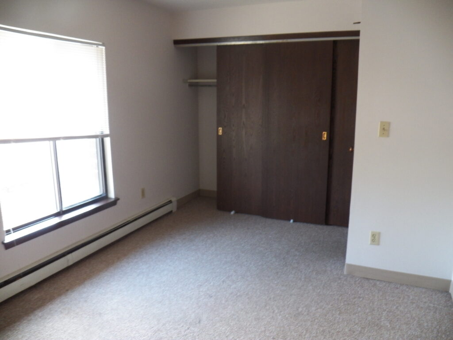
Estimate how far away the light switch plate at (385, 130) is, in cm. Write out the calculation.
Edge pixels: (384, 121), (384, 137)
Actual size: about 12.1 cm
Size in pixels = 137 - 121 = 16 px
Focal length: about 370 px
Depth = focal length * actual size / size in pixels = 370 * 12.1 / 16 = 279.8 cm
